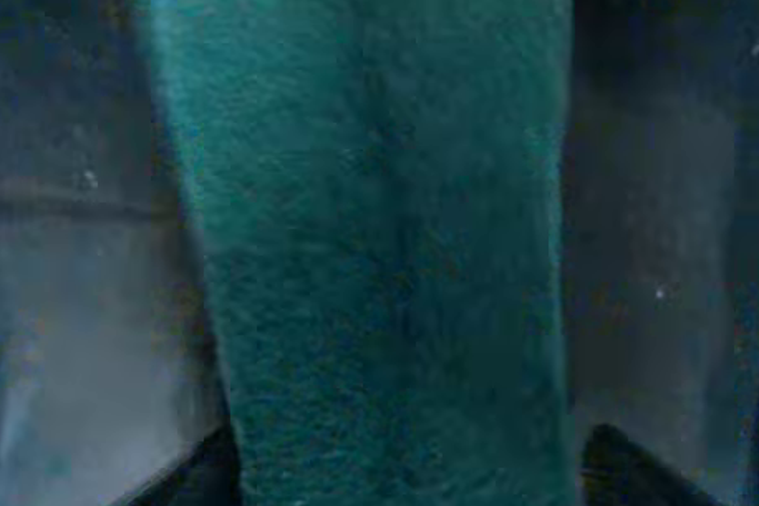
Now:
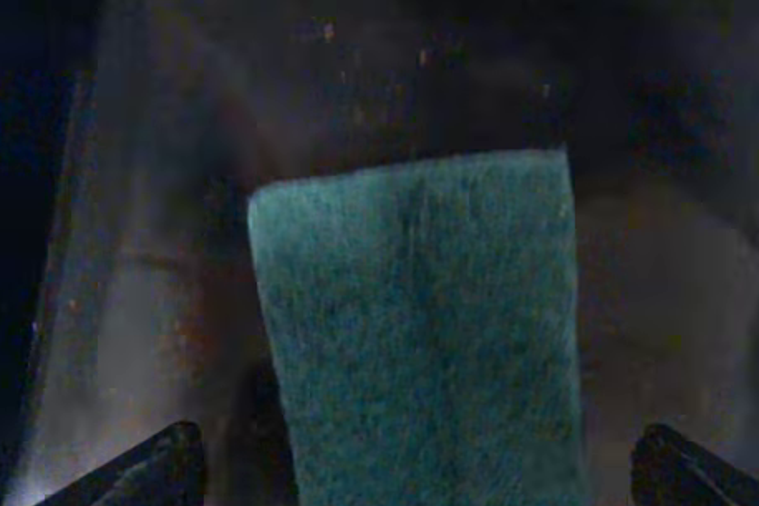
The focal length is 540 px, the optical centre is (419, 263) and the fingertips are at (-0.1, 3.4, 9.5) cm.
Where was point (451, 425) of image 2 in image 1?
[405, 275]
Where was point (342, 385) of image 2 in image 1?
[270, 215]
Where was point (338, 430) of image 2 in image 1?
[266, 271]
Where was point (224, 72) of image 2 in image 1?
out of view
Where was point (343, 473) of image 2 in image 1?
[273, 323]
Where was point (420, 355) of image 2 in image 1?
[369, 188]
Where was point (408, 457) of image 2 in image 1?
[353, 307]
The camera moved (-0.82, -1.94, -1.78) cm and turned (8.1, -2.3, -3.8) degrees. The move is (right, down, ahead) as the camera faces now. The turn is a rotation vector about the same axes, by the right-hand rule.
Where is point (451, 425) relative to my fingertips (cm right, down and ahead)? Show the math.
Match in image 1: (405, 275)
Lens distortion: small
Corrected for the turn = (405, 275) rotated by (-8.1, 2.3, 3.8) degrees = (423, 352)
Parallax in y = 352 - 425 = -73 px
Pixels from centre = 352 - 263 = 89 px
Depth = (focal length * move down - pixels from centre * move ahead) / parallax = (540 * (-1.94) - 89 * (-1.78)) / (-73) = (-1047.6 - (-158.42)) / (-73) = -889.18 / (-73) = 12.2 cm
Right of the camera = (x - centre x) * depth / focal length = (451 - 419) * 12.2 / 540 = 0.7 cm
Down from the camera = (y - centre y) * depth / focal length = (425 - 263) * 12.2 / 540 = 3.7 cm
Offset = (right, down, depth) - fingertips = (0.7, 3.7, 12.2) - (-0.1, 3.4, 9.5) = (0.8, 0.3, 2.7) cm
If I closed now, would that point be between the fingertips? no
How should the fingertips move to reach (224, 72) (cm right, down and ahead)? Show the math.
Match in image 1: out of view, so can't triangulate
Depth ≈ 12.2 cm
Right of the camera = (x - centre x) * depth / focal length = (224 - 419) * 12.2 / 540 = -4.4 cm
Down from the camera = (y - centre y) * depth / focal length = (72 - 263) * 12.2 / 540 = -4.3 cm
Offset = (right, down, depth) - fingertips = (-4.4, -4.3, 12.2) - (-0.1, 3.4, 9.5) = (-4.3, -7.7, 2.7) cm
If I closed now, would that point be between the fingertips? no
